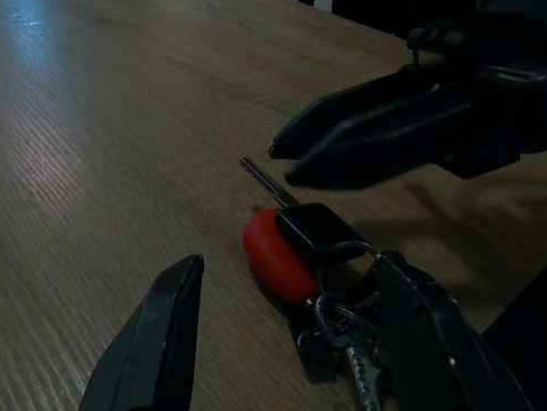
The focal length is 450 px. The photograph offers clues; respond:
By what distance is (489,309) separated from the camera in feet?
0.630

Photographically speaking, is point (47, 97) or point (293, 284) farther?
point (47, 97)

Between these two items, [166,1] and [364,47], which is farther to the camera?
[166,1]

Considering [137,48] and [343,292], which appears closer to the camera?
[343,292]

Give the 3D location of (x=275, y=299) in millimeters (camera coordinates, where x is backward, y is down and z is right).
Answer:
(-185, 39, 1)

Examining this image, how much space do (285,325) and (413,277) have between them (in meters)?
0.091

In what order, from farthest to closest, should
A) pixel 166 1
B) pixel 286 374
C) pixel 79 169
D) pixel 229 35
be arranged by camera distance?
1. pixel 166 1
2. pixel 229 35
3. pixel 79 169
4. pixel 286 374

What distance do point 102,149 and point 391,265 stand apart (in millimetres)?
203

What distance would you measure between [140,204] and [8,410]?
11.0 cm

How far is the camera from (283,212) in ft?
0.642

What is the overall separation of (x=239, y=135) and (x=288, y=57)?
160 mm

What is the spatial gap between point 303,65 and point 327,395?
0.314 meters

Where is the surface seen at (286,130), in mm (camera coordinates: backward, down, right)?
(-199, -33, 6)

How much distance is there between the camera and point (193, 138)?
0.909 feet

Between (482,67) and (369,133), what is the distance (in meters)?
0.050

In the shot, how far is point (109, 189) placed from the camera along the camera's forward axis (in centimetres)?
22.7

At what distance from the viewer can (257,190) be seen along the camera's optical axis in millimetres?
241

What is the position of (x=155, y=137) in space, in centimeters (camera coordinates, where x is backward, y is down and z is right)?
(-27.3, -4.2, -7.3)

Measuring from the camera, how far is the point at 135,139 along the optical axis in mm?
268

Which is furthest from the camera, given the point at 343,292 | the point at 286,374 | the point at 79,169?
the point at 79,169

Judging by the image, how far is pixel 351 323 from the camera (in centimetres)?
16.3

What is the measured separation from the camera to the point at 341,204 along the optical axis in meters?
0.241

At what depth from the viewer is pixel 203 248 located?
20.2cm
